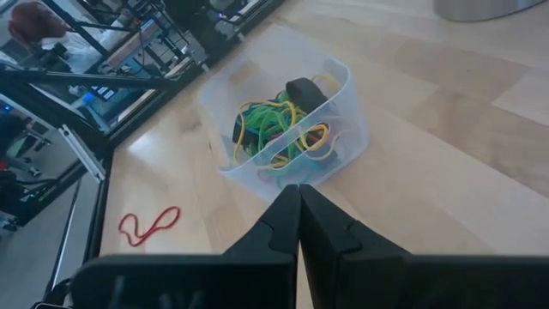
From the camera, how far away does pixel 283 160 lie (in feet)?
0.81

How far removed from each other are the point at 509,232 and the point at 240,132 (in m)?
0.25

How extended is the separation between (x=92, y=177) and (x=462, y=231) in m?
0.69

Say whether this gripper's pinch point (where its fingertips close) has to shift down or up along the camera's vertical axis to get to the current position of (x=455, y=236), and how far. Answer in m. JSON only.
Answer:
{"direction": "down", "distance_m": 0.036}

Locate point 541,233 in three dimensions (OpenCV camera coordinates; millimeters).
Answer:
(156, 46, 160)

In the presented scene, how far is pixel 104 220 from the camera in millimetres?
479

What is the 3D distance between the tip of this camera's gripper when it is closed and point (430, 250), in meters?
0.13

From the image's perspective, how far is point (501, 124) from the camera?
21.0 cm

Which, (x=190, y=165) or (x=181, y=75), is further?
(x=181, y=75)

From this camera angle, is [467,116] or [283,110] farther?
[283,110]

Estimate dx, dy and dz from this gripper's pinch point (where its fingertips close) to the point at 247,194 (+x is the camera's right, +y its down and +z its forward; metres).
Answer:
(-0.039, 0.027, 0.208)

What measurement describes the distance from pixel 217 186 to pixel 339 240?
0.30 meters

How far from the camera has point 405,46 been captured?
327 millimetres

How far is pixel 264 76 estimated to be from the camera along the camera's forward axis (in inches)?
18.78

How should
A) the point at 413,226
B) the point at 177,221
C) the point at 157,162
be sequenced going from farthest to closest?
the point at 157,162 → the point at 177,221 → the point at 413,226

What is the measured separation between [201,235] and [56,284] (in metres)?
0.22

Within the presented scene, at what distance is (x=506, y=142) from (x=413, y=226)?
91 mm

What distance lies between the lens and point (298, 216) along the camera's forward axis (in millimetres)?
77

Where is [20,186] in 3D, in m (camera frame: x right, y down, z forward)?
(-0.598, 0.077, 0.653)

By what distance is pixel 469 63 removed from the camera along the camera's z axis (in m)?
0.26

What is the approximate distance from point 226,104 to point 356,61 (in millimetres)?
233

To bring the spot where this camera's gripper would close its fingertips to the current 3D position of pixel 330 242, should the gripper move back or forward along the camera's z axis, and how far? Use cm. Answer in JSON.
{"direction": "back", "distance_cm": 4.3}

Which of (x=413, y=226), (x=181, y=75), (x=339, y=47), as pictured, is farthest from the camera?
(x=181, y=75)

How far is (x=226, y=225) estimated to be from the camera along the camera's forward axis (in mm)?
305

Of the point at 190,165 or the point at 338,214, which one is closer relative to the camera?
the point at 338,214

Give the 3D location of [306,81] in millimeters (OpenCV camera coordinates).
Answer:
(39, -83, 314)

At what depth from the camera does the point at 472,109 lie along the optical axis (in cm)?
23.1
